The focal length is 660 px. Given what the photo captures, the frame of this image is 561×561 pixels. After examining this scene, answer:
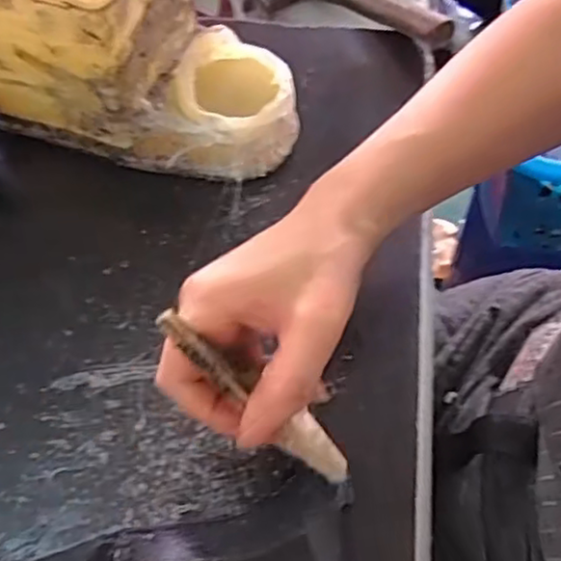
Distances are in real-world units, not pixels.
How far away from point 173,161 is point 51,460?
0.635ft

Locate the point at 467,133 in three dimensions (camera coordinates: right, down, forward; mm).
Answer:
(82, -66, 307)

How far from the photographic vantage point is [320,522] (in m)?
0.304

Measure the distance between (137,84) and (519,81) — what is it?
8.24 inches

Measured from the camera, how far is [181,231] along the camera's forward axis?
0.397 metres

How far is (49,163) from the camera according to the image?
430mm

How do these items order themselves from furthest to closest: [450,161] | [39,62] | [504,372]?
[504,372] > [39,62] > [450,161]

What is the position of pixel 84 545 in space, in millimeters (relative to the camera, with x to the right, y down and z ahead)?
(-90, 120, 296)

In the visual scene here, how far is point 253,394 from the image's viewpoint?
0.254 m

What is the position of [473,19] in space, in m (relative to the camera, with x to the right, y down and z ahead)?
(0.178, -0.244, 0.639)

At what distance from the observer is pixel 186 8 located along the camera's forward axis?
0.419 meters

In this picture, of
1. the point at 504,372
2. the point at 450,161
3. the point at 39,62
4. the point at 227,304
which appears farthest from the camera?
the point at 504,372

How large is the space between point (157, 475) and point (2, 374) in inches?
4.02

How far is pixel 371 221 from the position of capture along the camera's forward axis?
290mm

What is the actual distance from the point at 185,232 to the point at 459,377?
208mm

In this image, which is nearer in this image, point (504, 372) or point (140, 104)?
point (140, 104)

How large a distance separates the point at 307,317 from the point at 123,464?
0.429 feet

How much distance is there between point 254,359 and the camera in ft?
0.961

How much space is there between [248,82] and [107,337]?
183 mm

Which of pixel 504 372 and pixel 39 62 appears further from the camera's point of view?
pixel 504 372

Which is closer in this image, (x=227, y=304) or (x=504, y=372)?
(x=227, y=304)

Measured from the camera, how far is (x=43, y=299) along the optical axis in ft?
1.214

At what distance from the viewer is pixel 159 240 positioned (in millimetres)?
394
